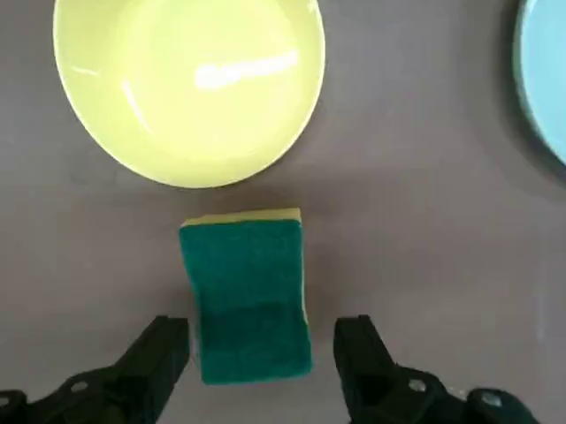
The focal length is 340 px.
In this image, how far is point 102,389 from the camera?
0.09 meters

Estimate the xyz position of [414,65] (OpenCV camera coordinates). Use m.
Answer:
(0.074, -0.086, 0.195)

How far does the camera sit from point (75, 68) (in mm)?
161

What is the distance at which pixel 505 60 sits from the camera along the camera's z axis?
0.20m

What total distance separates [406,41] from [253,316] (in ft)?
0.59

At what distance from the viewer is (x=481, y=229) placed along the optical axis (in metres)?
0.22

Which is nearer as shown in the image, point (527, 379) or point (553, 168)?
point (553, 168)

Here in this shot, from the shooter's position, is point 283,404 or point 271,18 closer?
point 271,18

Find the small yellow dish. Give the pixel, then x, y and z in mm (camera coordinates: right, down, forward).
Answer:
[187,84], at (-54, -73, 190)

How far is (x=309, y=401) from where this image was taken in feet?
0.81

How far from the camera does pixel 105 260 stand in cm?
21.8

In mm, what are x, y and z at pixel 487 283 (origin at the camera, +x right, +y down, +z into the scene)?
(135, 45, 227)

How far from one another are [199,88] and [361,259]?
14.2cm

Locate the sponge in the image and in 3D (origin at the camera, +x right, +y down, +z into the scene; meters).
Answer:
(246, 298), at (-0.022, 0.046, 0.192)

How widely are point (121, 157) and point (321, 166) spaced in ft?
0.36

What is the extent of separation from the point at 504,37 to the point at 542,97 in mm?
41

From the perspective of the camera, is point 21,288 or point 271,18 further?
point 21,288

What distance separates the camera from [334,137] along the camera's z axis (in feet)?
0.67

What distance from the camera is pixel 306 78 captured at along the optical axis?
6.95 inches
